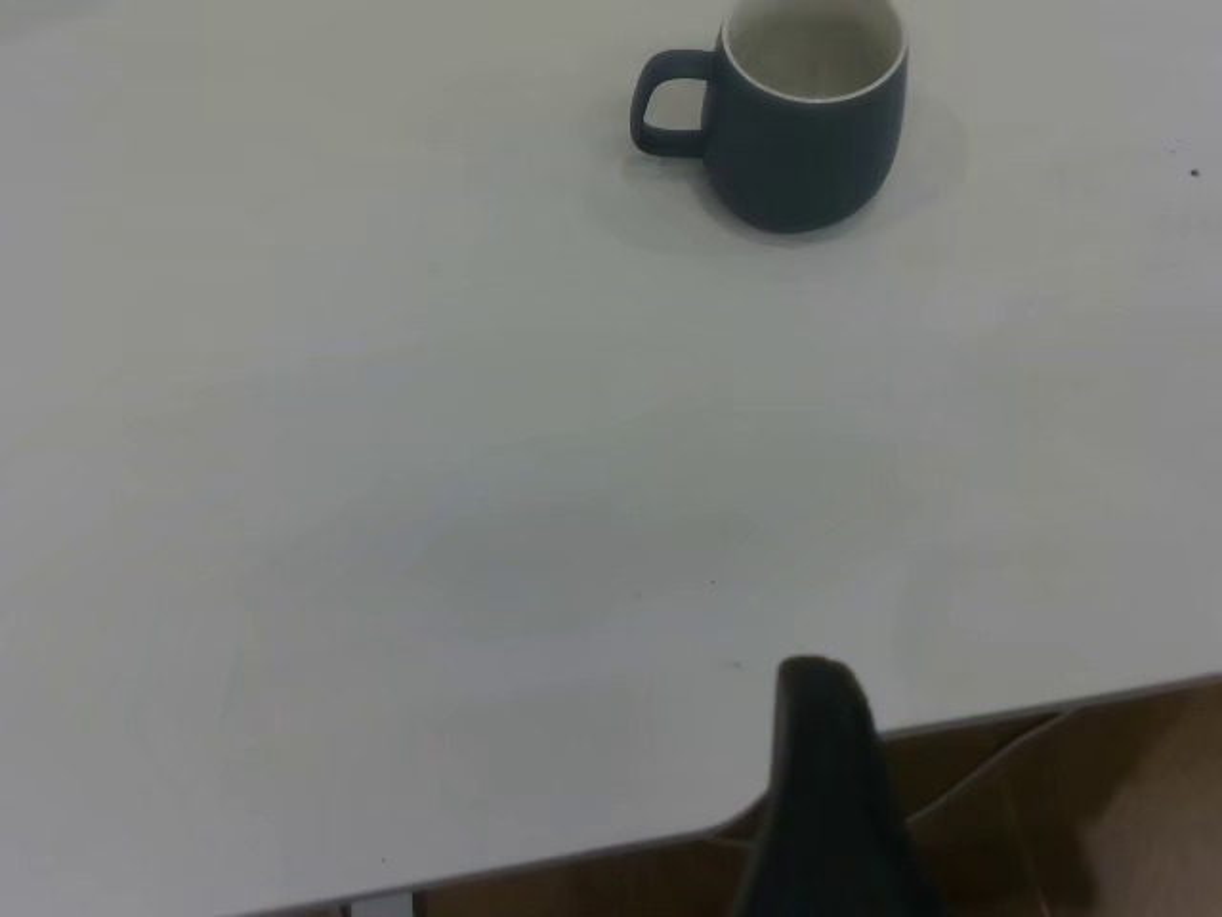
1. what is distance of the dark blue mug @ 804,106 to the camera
~0.481 m
